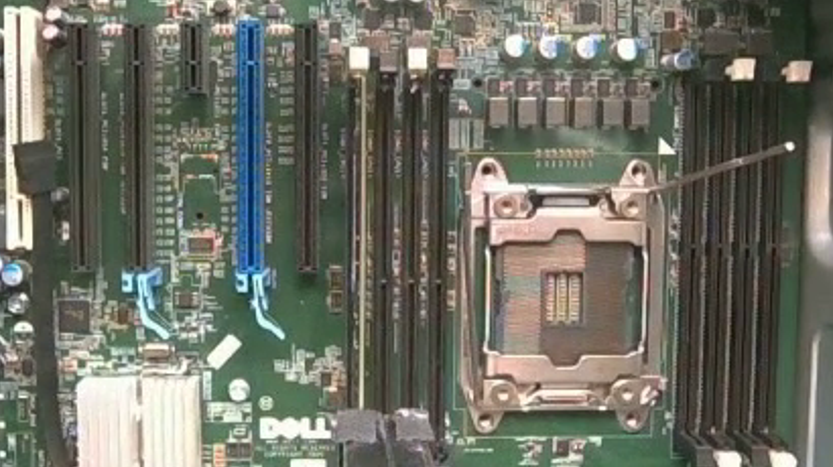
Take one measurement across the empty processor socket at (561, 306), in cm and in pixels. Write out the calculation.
True size ≈ 8.3 cm
Opposite edges: (561, 185), (561, 409)
Size in the image = 409 - 185 = 224 px
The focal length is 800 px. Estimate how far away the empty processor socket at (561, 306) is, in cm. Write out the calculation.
Distance = focal length · true size / size in the image = 800 · 8.3 / 224 = 29.6 cm
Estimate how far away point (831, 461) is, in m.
0.285
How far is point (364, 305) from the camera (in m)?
0.296
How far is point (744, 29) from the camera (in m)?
0.296
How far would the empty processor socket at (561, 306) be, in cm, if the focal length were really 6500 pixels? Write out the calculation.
Distance = focal length · true size / size in the image = 6500 · 8.3 / 224 = 240.8 cm
